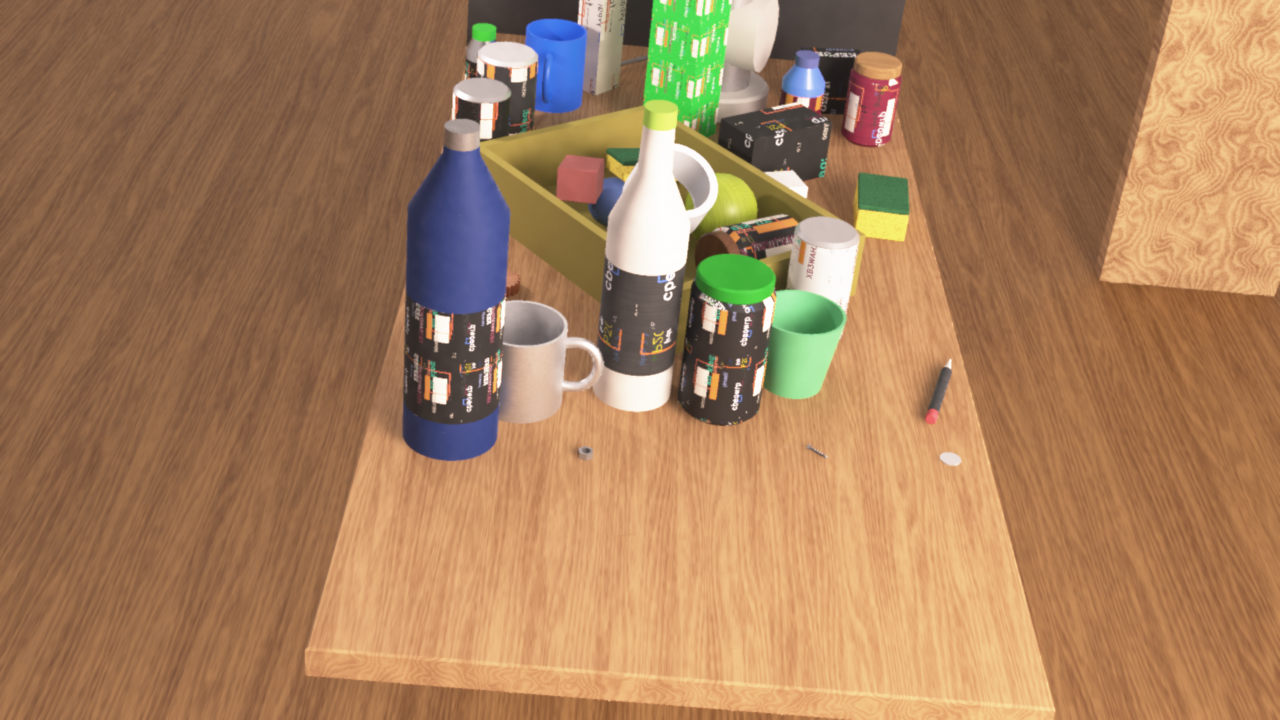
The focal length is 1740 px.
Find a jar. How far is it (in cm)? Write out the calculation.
Position in the image: (872, 99)
Edges: (864, 146), (879, 53)
Apparent span = √((879 − 864)² + (146 − 53)²) = 94 px
Real span ≈ 12.0 cm
Distance from the camera = focal length × real span ÷ apparent span = 1740 × 12.0 ÷ 94 = 222.1 cm
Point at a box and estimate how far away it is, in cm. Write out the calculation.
Position in the image: (779, 139)
Edges: (720, 122), (827, 148)
Apparent span = √((827 − 720)² + (148 − 122)²) = 110 px
Real span ≈ 14.0 cm
Distance from the camera = focal length × real span ÷ apparent span = 1740 × 14.0 ÷ 110 = 221.5 cm
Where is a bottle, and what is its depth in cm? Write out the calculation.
Position in the image: (644, 274)
Edges: (605, 251), (685, 259)
Apparent span = √((685 − 605)² + (259 − 251)²) = 80 px
Real span ≈ 7.4 cm
Distance from the camera = focal length × real span ÷ apparent span = 1740 × 7.4 ÷ 80 = 160.9 cm
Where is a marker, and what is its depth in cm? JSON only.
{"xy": [939, 394], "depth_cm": 173.2}
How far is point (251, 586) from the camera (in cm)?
252.0
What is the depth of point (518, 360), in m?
1.60
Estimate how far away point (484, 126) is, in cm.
198.7
